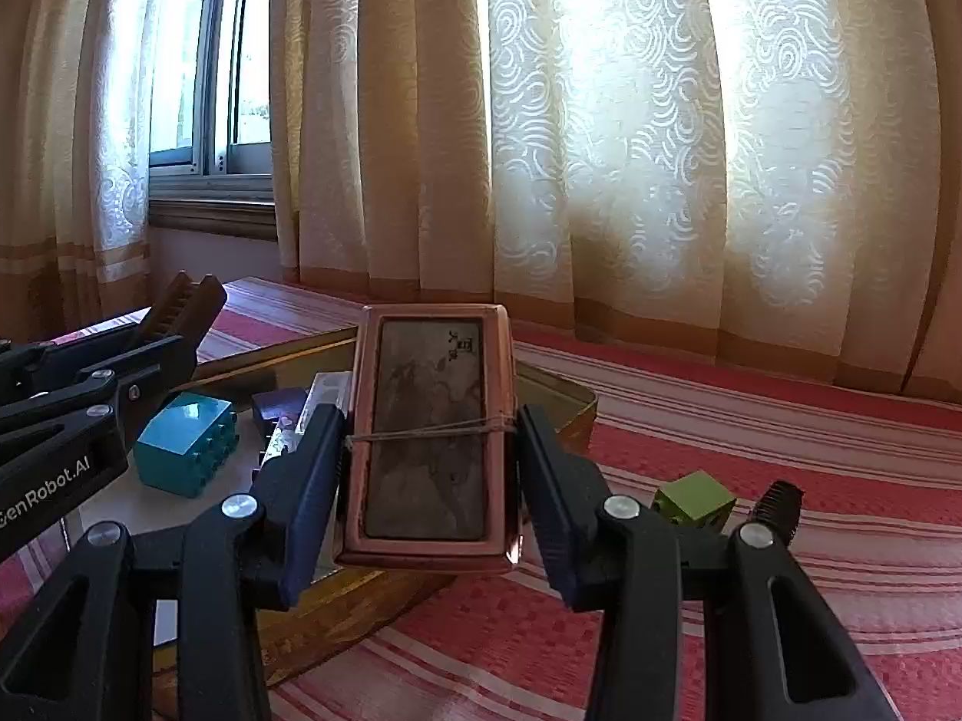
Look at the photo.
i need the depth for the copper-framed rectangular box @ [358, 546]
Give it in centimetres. 9.2 centimetres
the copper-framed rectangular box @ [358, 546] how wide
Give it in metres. 0.038 metres
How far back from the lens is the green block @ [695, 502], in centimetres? 19.7 centimetres
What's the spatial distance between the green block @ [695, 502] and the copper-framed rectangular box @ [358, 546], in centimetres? 19.2 centimetres
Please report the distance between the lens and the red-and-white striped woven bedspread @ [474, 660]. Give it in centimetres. 14.8 centimetres
